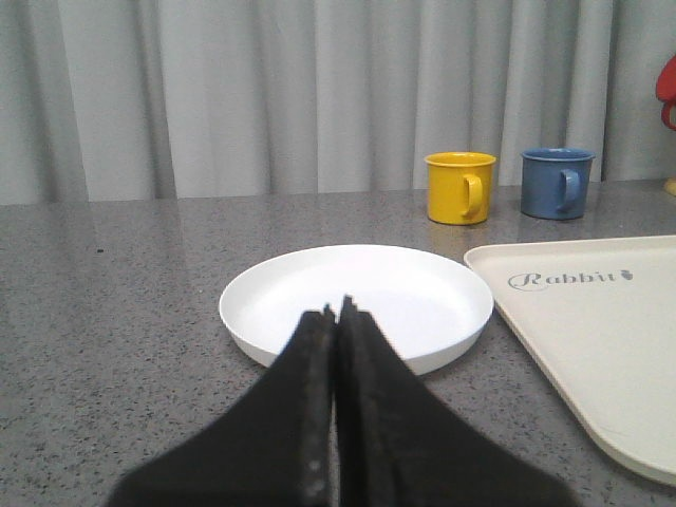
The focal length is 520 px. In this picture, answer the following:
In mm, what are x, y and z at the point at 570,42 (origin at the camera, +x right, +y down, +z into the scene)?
(304, -246, 685)

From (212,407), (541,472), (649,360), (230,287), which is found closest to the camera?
(541,472)

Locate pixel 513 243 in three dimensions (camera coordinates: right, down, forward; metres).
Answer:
(0.168, 0.013, 0.500)

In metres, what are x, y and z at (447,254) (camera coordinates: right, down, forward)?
(0.101, 0.022, 0.484)

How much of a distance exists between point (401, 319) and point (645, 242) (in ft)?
0.811

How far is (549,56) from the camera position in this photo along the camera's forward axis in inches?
27.07

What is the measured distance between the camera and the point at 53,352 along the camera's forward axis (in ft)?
1.100

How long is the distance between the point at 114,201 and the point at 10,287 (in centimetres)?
29.5

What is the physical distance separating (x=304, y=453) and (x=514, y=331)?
285 mm

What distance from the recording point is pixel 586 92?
2.230 ft

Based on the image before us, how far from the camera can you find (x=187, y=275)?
0.455 m

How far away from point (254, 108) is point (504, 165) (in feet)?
1.162

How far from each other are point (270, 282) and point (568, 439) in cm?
23.9

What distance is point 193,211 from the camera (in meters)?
0.658

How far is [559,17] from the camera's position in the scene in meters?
0.675

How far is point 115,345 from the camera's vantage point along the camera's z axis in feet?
1.120

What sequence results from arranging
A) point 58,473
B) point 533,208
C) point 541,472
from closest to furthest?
point 541,472 < point 58,473 < point 533,208

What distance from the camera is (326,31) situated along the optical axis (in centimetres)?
66.4

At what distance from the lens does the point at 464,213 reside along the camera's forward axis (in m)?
0.548

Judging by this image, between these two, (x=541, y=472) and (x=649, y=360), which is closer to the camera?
(x=541, y=472)

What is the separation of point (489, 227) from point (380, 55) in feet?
0.935

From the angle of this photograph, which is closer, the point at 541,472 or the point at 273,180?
the point at 541,472
